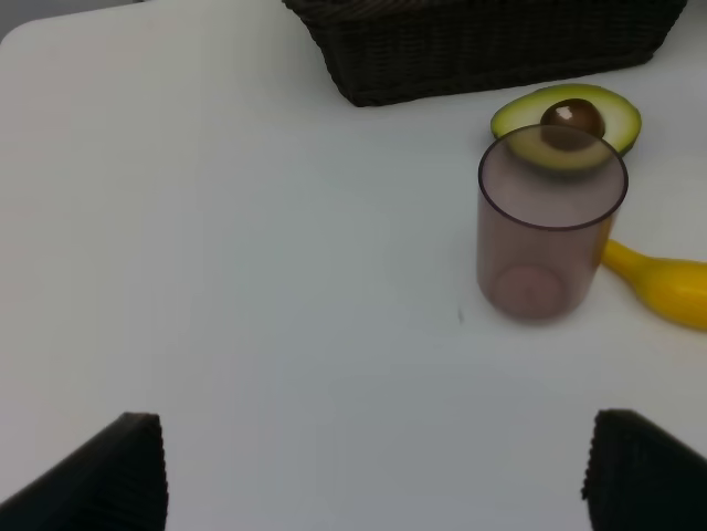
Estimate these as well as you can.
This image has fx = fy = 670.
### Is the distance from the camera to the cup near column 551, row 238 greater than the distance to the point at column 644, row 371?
No.

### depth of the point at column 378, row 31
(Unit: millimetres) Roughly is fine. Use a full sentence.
The distance between the lens and the point at column 378, row 31 is 427 mm.

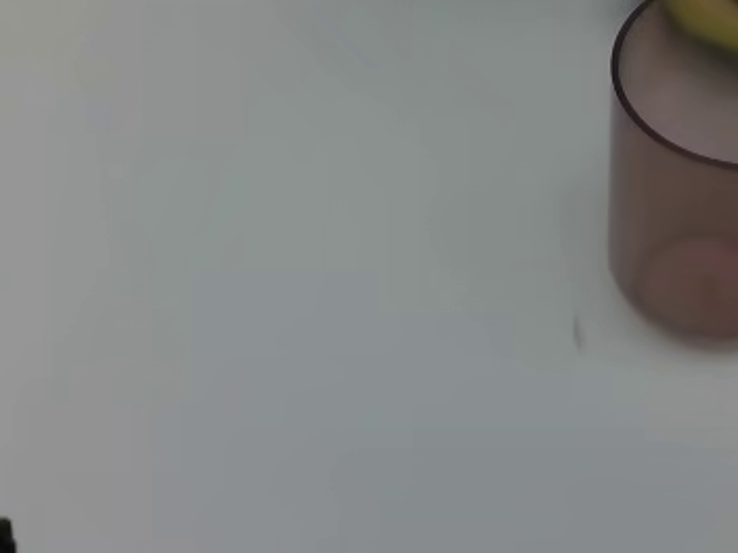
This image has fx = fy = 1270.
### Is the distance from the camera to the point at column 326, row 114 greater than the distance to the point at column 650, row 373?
Yes.

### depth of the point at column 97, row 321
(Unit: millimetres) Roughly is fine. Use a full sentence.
The distance between the lens and the point at column 97, row 321 is 391 mm.

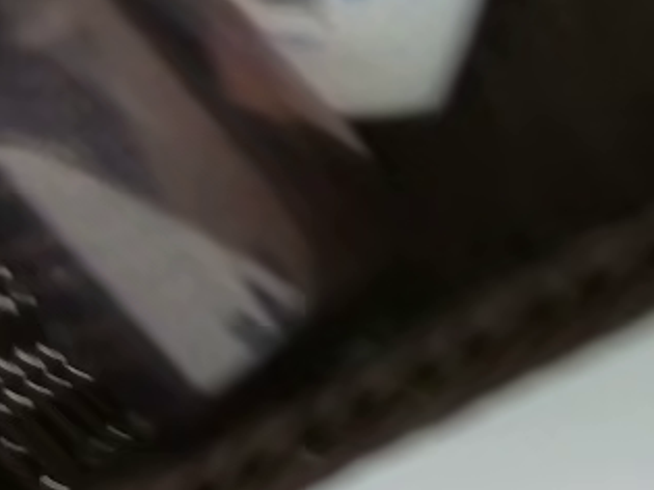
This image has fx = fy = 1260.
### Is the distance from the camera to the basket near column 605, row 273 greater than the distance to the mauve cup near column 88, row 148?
No.

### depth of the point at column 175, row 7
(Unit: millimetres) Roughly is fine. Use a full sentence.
The distance between the lens and the point at column 175, row 7 is 241 mm.

